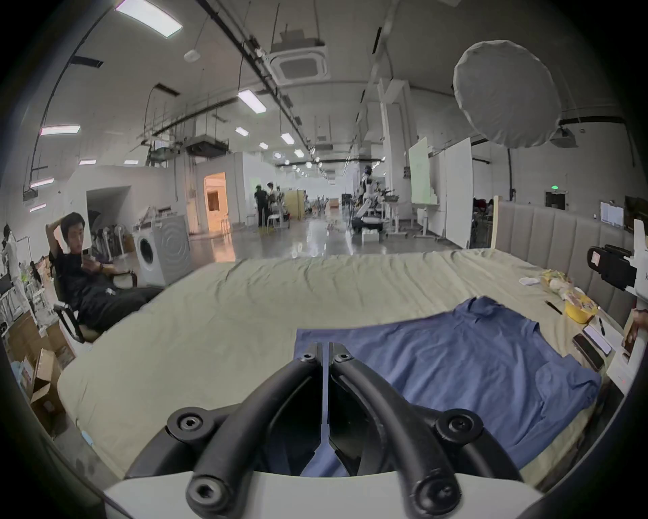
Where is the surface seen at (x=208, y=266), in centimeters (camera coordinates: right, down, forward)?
(-69.1, 3.7, 101.6)

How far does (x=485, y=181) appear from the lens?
6.54 meters

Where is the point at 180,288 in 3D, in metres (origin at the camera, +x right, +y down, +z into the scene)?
(-0.660, 0.129, 0.717)

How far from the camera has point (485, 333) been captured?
1.123 ft

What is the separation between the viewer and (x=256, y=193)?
5779mm

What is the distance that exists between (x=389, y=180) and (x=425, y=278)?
580.7 cm

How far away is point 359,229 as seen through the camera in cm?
418.6

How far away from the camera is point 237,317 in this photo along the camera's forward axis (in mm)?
517

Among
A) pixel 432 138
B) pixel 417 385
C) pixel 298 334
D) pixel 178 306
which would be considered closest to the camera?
pixel 417 385

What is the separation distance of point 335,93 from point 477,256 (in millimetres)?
7104

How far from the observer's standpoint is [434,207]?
361.3 centimetres

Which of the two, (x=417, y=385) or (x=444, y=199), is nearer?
(x=417, y=385)

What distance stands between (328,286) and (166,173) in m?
8.58

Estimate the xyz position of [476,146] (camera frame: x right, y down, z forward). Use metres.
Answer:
(7.070, -5.297, 6.036)

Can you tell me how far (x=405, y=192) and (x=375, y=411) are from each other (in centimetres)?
628.8

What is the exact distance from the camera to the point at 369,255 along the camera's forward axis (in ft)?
3.39

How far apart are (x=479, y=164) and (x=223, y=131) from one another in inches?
447.24

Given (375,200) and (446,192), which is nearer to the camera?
(446,192)

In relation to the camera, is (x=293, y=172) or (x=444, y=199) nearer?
(x=444, y=199)

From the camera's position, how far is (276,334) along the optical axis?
1.461 feet

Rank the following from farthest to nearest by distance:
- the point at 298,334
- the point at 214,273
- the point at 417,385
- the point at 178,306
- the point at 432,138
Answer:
1. the point at 432,138
2. the point at 214,273
3. the point at 178,306
4. the point at 298,334
5. the point at 417,385

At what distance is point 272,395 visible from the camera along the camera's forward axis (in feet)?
0.20

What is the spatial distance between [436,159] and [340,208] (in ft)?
14.43
